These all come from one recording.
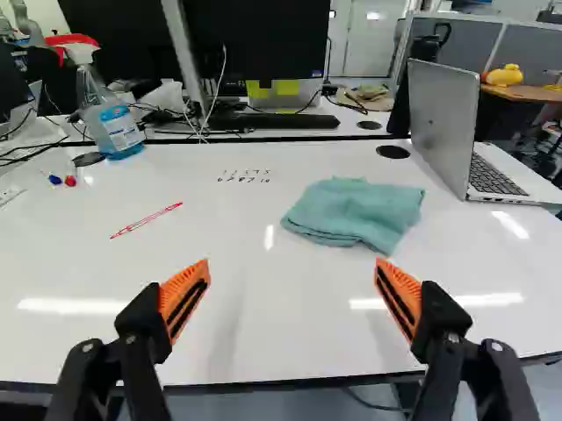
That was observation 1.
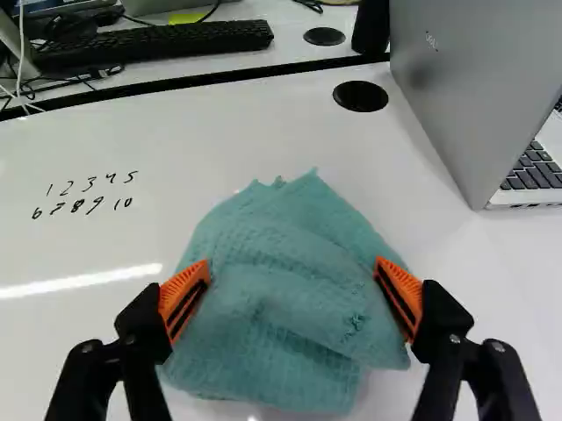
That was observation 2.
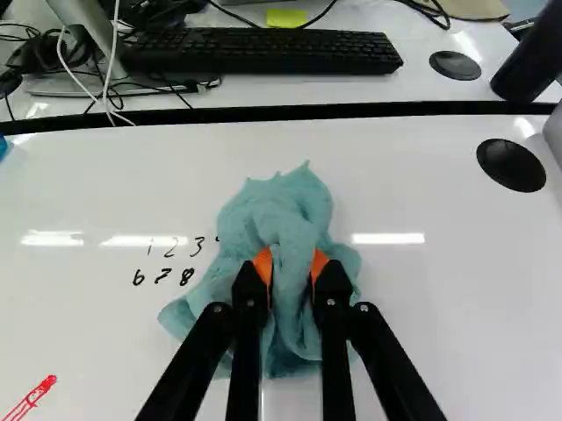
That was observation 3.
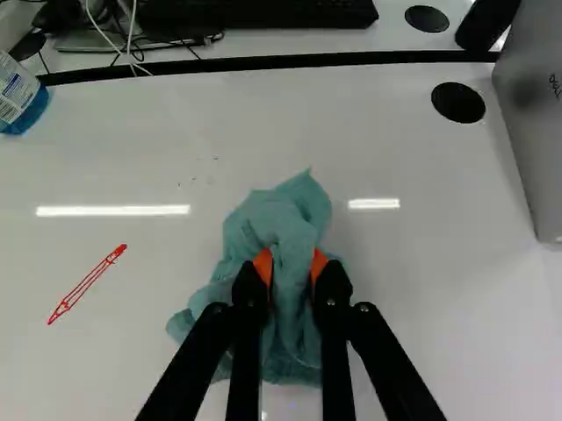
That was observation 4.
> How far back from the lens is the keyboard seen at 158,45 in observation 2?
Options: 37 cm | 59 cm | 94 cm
37 cm
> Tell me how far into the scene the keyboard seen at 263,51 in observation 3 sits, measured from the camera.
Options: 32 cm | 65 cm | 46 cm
32 cm
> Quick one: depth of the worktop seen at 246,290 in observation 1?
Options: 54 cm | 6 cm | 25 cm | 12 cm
25 cm
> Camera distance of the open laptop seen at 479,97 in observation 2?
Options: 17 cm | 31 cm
17 cm
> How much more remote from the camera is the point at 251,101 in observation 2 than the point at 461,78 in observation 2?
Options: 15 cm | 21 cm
15 cm
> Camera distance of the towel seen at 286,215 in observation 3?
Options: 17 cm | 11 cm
17 cm
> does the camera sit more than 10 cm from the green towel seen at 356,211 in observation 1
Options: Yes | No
Yes
